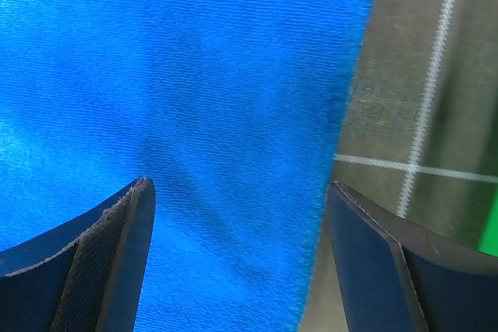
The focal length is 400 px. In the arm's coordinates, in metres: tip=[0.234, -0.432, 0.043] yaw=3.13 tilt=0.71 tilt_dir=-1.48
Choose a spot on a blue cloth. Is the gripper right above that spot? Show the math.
Blue cloth: pixel (90, 66)
Spot straight below the gripper: (241, 188)
Error right in the picture ≈ -0.061 m
Error up in the picture ≈ 0.047 m
Picture right, in the arm's axes = (cos(yaw), sin(yaw)) = (cos(3.13), sin(3.13)) = (-1.000, 0.012)
Picture up, in the arm's axes = (-sin(yaw), cos(yaw)) = (-0.012, -1.000)
Move = error right · picture right + error up · picture up = -0.061 · (-1.000, 0.012) + 0.047 · (-0.012, -1.000) = (0.060, -0.048) m
New position = tip + move = (0.234, -0.432) + (0.060, -0.048) = (0.294, -0.480) m
Distance to move = √(0.060² + (-0.048)²) = 0.077 m
Lined up (within 0.02 m)? 0.077 ≥ 0.02, so no
